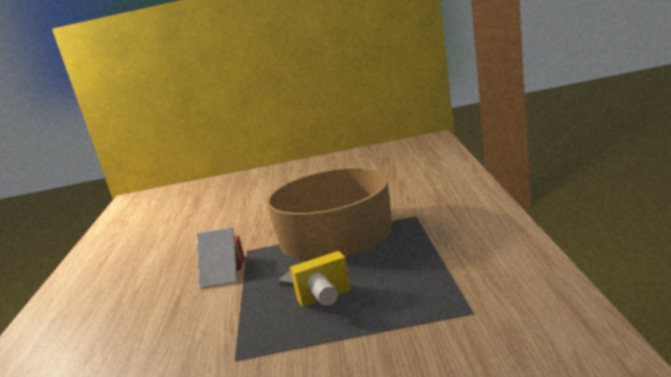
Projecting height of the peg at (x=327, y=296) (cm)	4.1
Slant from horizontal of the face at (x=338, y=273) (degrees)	90
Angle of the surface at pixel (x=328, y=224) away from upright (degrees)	1
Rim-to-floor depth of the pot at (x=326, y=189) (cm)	7.4
